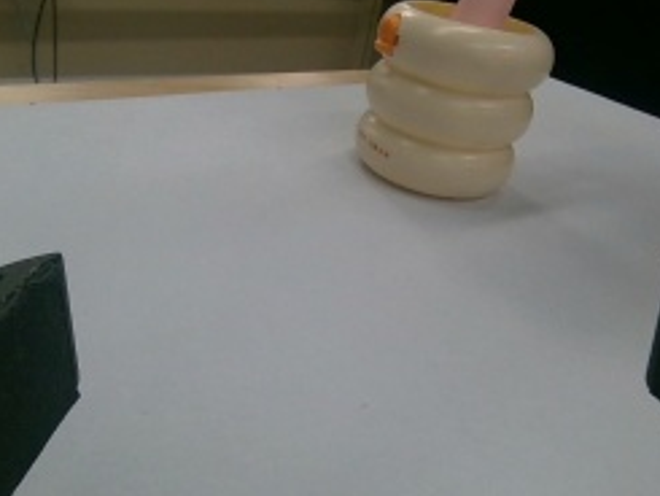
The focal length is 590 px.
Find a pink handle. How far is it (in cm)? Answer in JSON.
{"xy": [486, 1], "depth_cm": 32.5}
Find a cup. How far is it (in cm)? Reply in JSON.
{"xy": [456, 76], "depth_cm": 31.6}
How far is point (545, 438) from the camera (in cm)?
20.7
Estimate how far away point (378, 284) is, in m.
0.27
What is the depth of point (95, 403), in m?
0.19
